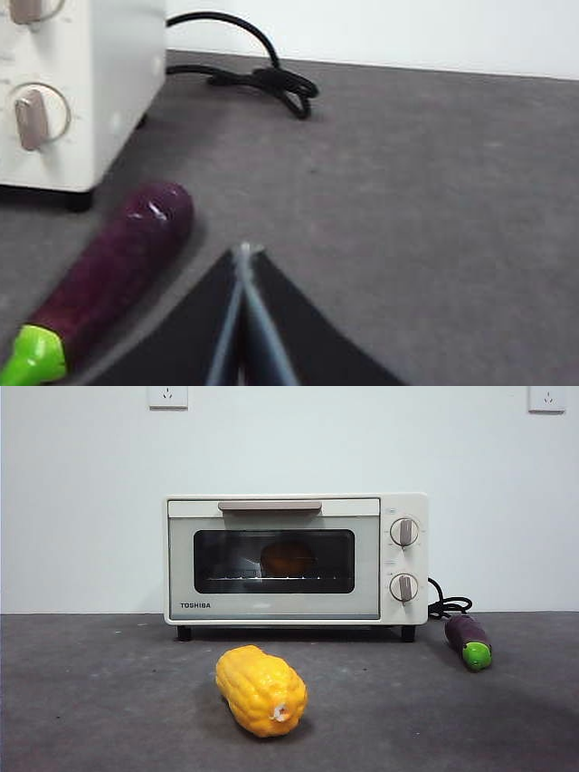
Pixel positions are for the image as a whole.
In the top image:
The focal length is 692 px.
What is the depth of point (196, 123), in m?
0.61
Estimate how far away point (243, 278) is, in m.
0.11
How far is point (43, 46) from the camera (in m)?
0.39
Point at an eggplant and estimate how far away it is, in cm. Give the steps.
Location: (107, 280)
Edge pixels: (67, 272), (120, 318)
Size in the image = √((120 - 67)² + (318 - 272)²) = 70 px
Physical size ≈ 3.5 cm
Depth = focal length · physical size / size in the image = 692 · 3.5 / 70 = 34.6 cm
